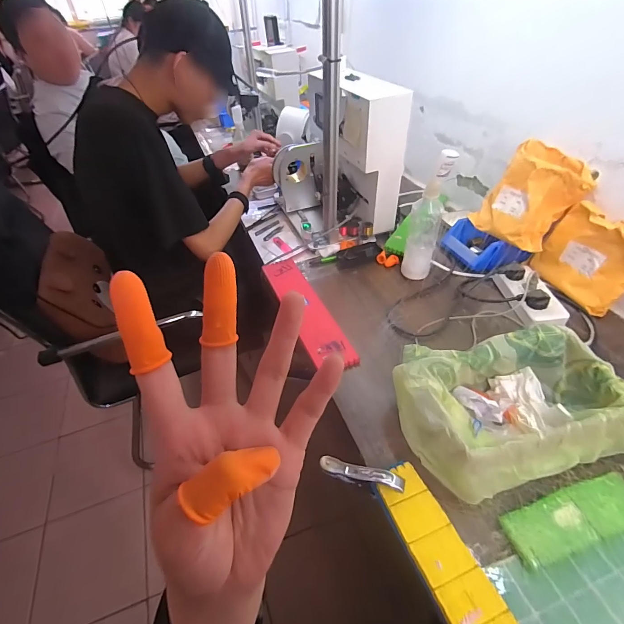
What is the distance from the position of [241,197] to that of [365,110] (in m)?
0.364

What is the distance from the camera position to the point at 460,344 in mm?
675

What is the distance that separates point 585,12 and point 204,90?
0.740 meters

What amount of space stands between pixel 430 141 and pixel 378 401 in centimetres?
84.0

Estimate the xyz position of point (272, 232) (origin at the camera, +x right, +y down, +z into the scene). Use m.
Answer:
(-0.114, -0.223, 0.965)

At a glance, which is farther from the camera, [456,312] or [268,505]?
[456,312]

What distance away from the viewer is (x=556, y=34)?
67.3 centimetres

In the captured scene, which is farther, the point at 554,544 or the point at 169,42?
the point at 169,42

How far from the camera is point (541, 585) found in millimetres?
423

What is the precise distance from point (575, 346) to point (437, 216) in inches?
12.74

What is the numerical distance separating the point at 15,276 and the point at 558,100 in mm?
1250

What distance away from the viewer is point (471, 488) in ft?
1.496

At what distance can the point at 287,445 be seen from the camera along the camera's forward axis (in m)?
0.198

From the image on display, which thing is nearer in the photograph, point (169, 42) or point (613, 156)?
point (613, 156)

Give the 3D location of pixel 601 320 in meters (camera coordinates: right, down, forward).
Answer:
(0.542, 0.014, 0.701)

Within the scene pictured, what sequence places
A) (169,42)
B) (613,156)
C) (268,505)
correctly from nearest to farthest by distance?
(268,505)
(613,156)
(169,42)

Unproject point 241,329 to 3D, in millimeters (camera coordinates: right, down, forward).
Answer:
(-215, 50, 1032)

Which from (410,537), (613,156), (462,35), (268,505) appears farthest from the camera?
(462,35)

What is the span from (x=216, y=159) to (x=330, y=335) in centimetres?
70.3

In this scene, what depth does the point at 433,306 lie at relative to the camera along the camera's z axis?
73.3 cm

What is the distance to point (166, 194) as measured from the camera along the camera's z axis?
75.1 cm

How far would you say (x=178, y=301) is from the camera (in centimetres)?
86.0

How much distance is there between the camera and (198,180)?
3.480ft
